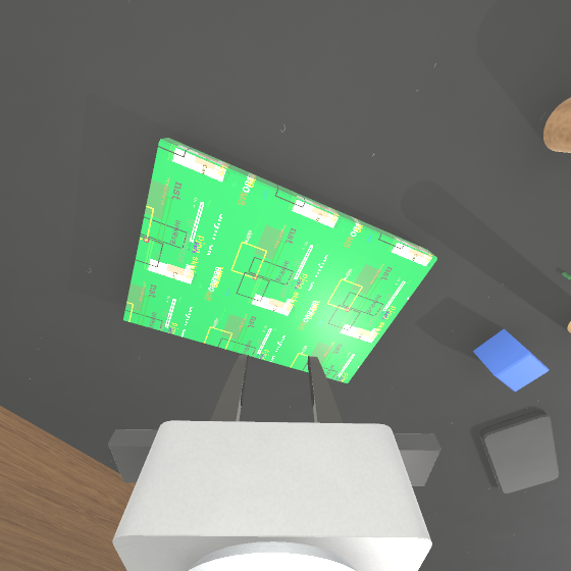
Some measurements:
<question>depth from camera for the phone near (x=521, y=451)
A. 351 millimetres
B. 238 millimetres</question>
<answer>A</answer>
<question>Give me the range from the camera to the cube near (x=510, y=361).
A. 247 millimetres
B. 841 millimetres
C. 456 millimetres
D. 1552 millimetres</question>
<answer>A</answer>
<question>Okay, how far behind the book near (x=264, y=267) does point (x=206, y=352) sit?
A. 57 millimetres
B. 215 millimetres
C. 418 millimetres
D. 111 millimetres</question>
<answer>A</answer>
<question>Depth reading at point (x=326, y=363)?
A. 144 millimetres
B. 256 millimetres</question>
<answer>B</answer>
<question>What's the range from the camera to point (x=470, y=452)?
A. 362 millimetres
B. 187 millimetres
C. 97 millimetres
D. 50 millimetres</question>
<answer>A</answer>
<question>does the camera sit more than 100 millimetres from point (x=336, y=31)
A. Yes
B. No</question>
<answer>A</answer>
